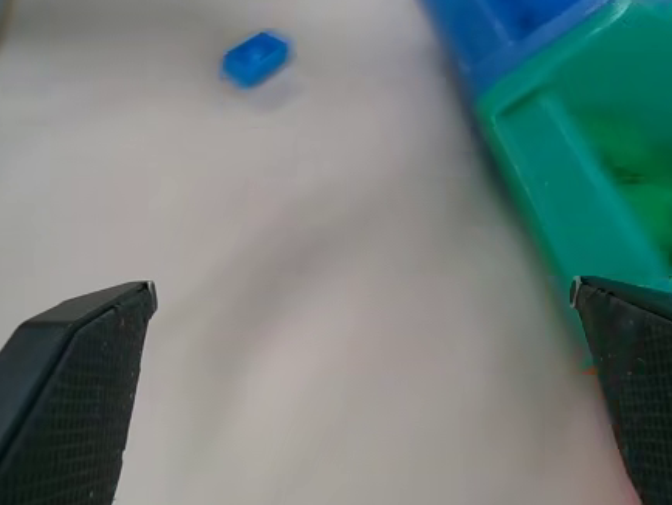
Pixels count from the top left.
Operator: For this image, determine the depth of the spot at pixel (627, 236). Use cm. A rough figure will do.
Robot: ~18cm
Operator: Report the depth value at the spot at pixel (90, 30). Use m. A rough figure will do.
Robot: ~0.28m
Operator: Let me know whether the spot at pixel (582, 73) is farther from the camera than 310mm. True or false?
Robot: False
